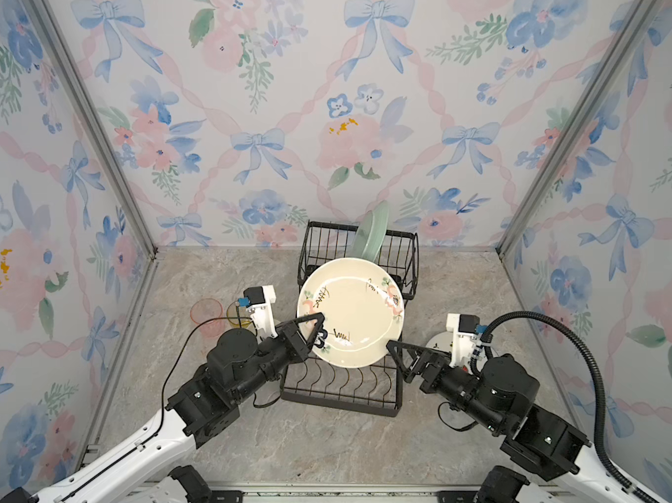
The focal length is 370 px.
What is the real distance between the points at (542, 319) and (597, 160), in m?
0.63
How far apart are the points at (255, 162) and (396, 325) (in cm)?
62.4
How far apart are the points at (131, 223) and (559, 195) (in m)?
1.24
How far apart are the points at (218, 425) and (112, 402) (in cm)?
53.7
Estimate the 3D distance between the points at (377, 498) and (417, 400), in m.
0.24
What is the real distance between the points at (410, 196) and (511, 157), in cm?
28.4
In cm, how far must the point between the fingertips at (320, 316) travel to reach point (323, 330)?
2.6
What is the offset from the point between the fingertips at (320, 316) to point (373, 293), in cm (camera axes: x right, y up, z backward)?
9.8, 4.1, -1.0
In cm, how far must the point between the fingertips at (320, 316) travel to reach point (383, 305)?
12.1
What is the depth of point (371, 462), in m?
0.82
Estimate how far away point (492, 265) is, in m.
1.20
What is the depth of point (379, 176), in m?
1.06
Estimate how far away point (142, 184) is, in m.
1.08
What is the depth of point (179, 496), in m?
0.62
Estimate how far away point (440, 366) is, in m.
0.58
